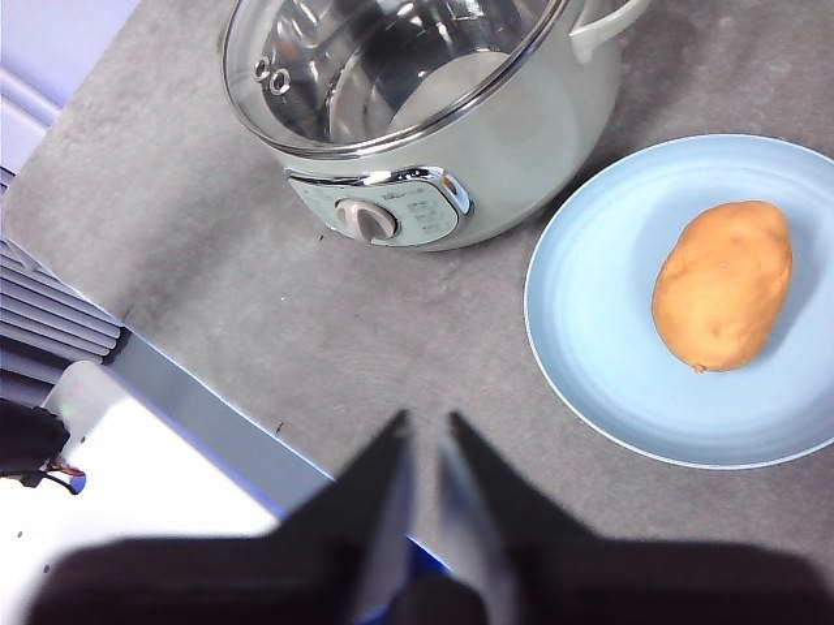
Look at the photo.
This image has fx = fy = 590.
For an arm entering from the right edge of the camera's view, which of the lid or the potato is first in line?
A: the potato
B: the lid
A: the potato
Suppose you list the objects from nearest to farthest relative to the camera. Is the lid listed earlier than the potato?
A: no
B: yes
A: no
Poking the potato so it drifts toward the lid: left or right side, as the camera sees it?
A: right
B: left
A: right
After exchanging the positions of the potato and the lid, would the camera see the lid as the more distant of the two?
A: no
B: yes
A: no
